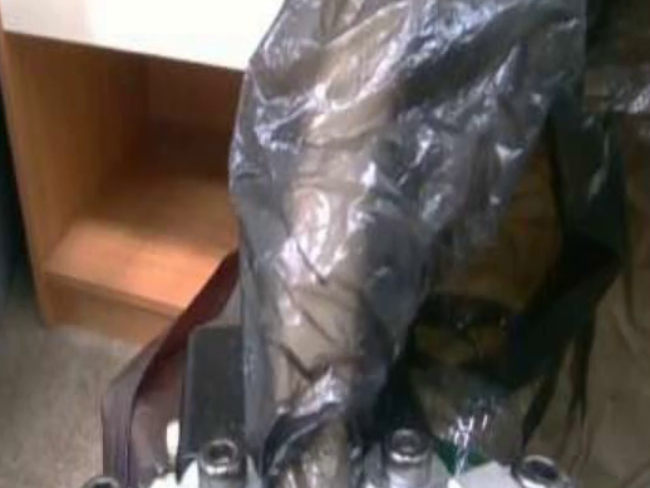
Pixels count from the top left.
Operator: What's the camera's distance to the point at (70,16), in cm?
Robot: Looks like 51 cm.
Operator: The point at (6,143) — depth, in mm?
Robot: Approximately 590 mm.
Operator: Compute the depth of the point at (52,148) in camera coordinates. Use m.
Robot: I'd say 0.63 m.
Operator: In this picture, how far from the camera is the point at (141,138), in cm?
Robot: Somewhere near 83 cm.
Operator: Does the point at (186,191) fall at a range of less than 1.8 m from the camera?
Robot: Yes
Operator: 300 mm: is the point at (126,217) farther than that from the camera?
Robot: Yes
